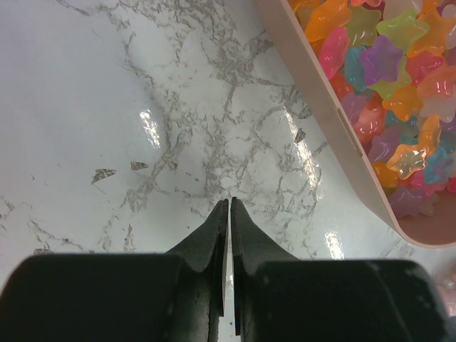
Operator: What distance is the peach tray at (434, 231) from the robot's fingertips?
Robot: 4.6 inches
